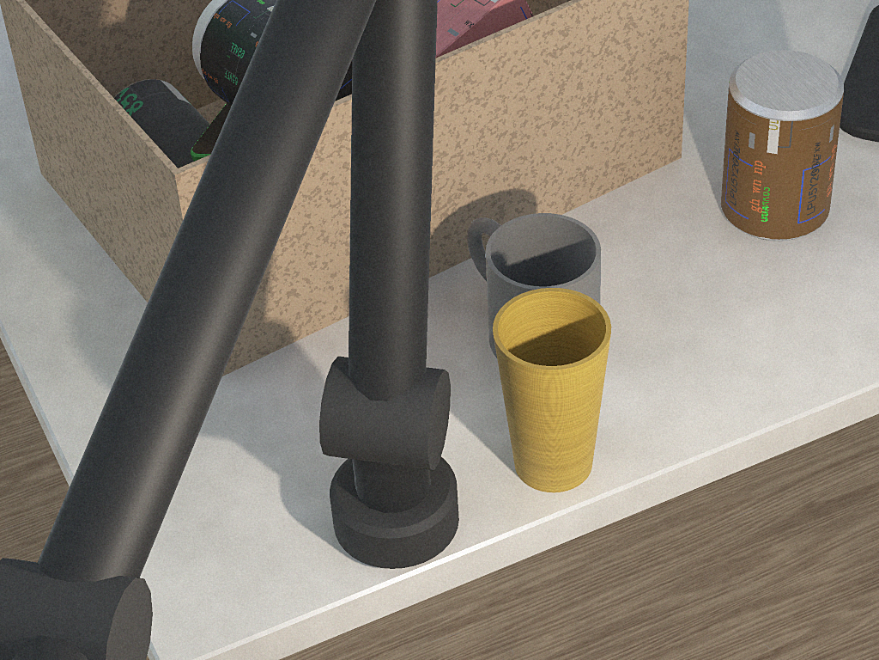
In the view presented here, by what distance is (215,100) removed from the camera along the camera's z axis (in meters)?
1.465

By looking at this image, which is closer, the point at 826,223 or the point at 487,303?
the point at 487,303

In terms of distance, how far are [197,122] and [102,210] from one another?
0.092 m

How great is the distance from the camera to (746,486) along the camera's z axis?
204.3 cm

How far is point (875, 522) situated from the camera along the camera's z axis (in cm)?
200.1

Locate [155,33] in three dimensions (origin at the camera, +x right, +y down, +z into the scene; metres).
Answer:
(-0.202, -0.211, 1.399)

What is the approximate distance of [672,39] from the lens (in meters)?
1.319

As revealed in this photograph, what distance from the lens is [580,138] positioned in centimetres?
132.4

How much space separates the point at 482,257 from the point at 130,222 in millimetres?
229

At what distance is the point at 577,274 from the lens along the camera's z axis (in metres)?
1.266

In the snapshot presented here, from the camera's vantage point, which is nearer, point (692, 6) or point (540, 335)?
point (540, 335)

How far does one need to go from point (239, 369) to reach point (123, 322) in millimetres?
94

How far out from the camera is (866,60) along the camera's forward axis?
1453 mm

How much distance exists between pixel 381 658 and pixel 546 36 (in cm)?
83.9

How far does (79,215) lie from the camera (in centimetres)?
137.4

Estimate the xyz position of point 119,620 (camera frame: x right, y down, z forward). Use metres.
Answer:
(-0.136, 0.123, 0.834)

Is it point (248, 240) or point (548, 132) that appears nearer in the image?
point (248, 240)
